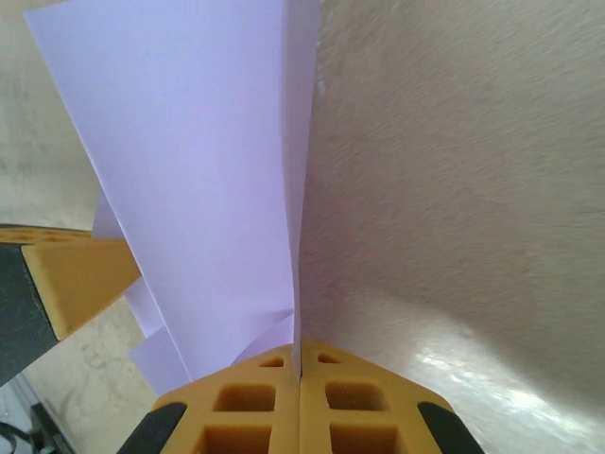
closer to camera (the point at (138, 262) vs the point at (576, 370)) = point at (576, 370)
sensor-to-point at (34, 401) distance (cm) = 46.6
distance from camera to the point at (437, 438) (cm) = 5.4
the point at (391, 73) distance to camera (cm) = 10.4
